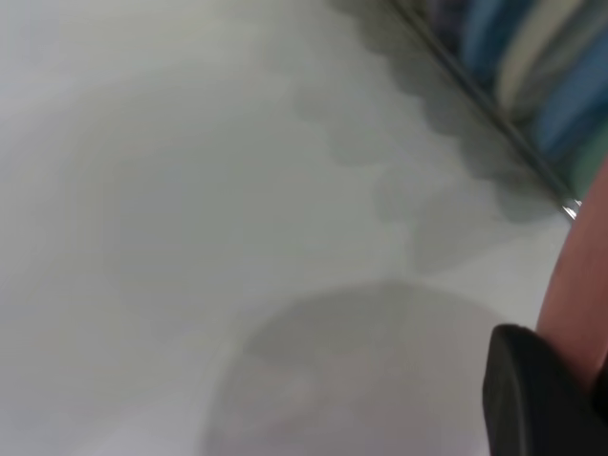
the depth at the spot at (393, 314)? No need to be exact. 11 in
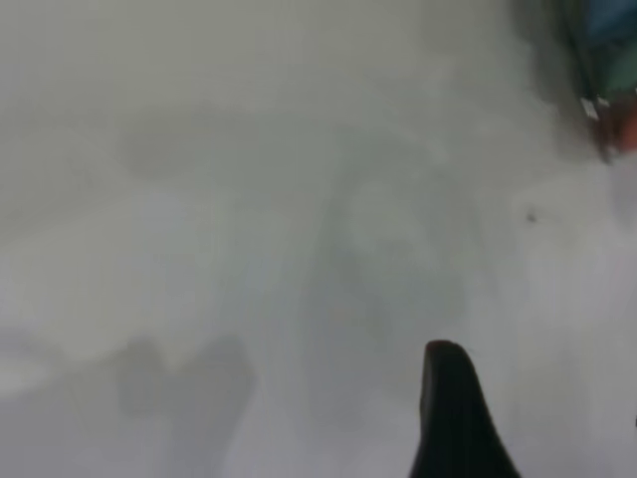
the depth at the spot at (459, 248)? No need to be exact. 12 in
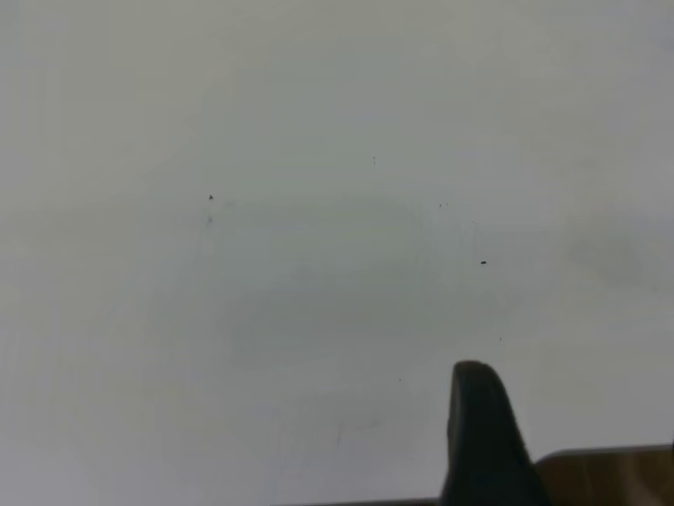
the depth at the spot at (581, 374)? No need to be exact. 17 in
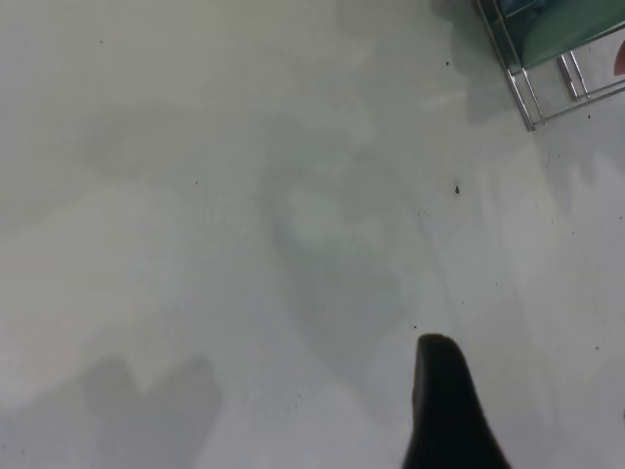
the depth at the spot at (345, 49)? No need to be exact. 12 in
